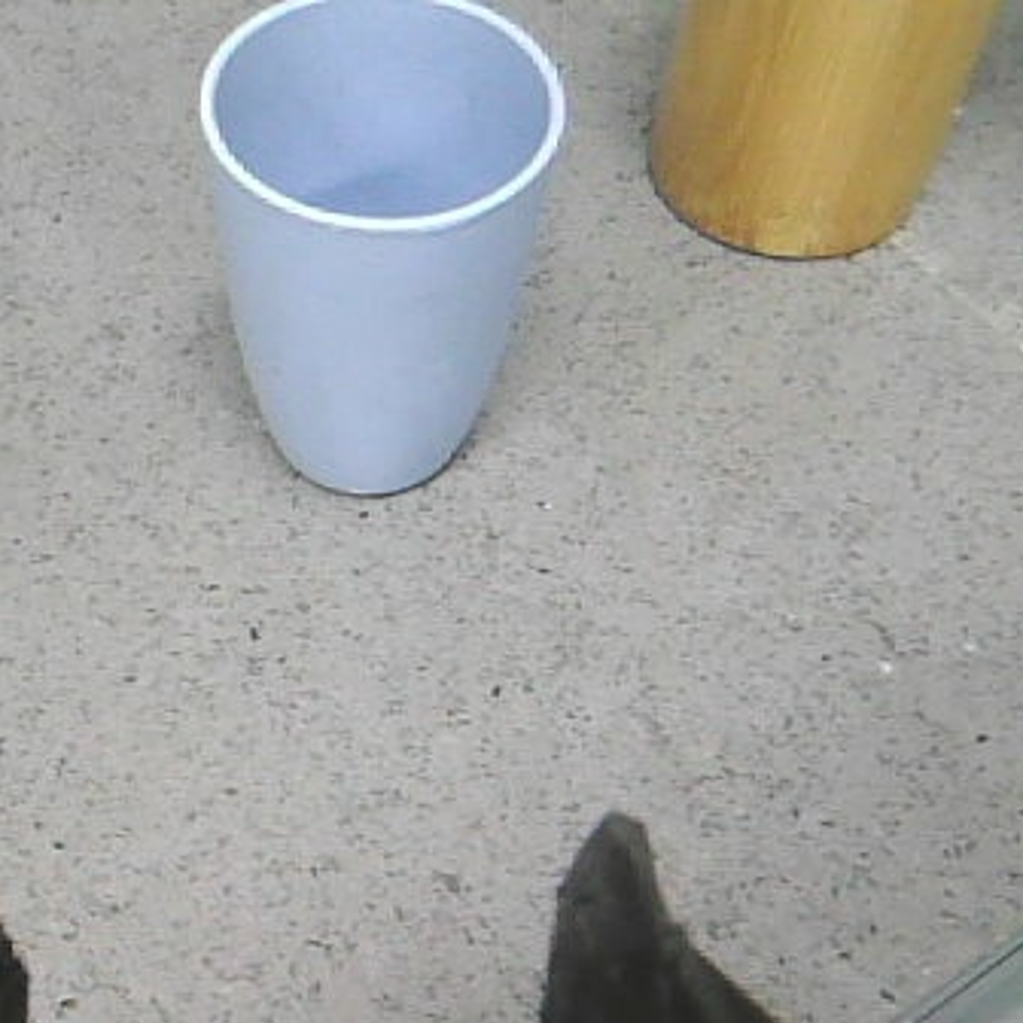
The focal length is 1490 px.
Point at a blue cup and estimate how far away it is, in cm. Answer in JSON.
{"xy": [382, 135], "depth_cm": 36.7}
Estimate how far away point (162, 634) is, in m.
0.376
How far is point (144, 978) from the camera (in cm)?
32.9
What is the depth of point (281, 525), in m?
0.394
